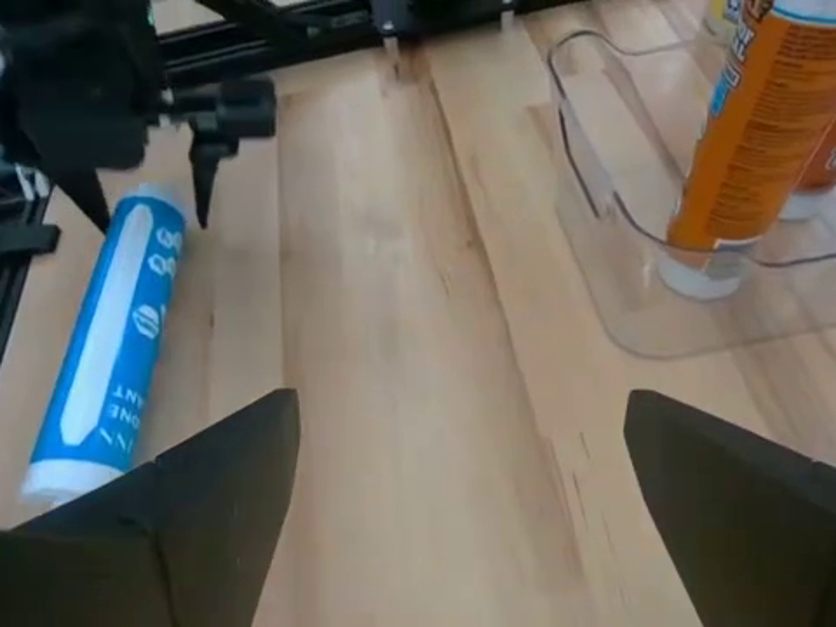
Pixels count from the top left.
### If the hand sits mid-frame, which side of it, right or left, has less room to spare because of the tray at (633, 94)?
Right

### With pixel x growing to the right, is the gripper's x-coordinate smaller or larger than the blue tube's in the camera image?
Larger

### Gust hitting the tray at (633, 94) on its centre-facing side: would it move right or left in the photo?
Right

